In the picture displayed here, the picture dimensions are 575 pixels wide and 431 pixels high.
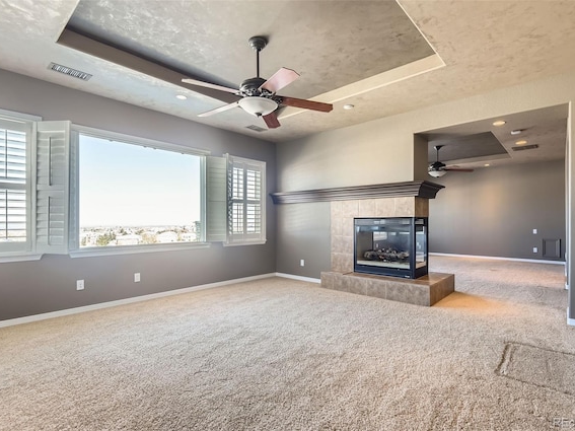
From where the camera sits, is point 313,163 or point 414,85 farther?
point 313,163

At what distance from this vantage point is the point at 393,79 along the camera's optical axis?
12.0 feet

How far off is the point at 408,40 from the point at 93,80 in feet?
11.9

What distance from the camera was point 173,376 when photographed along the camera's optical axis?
2334mm

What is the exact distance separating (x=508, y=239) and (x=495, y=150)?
3.02 m

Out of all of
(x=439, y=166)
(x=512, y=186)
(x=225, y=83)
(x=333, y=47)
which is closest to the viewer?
(x=333, y=47)

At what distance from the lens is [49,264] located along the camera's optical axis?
3.83m

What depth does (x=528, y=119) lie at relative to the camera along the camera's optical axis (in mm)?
4012

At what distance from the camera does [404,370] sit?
7.72 feet

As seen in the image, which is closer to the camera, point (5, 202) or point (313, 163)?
point (5, 202)

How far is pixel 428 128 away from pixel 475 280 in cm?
322

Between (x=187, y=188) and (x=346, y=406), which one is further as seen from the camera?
(x=187, y=188)

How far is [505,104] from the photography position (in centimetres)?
382

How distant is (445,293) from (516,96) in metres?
2.80

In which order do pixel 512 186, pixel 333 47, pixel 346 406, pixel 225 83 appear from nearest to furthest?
pixel 346 406, pixel 333 47, pixel 225 83, pixel 512 186

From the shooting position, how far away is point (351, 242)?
534 centimetres

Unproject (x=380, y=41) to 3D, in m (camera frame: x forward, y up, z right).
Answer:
(3.17, 1.80, 0.96)

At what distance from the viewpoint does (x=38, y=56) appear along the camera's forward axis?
128 inches

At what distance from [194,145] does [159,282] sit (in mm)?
2315

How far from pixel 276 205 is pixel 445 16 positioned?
4.58 m

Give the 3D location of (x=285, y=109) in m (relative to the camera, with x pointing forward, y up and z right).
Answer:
(4.90, 1.69, -0.03)

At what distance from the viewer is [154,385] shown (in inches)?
87.1

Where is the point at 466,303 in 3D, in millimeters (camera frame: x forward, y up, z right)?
(4215, -1218, 2480)
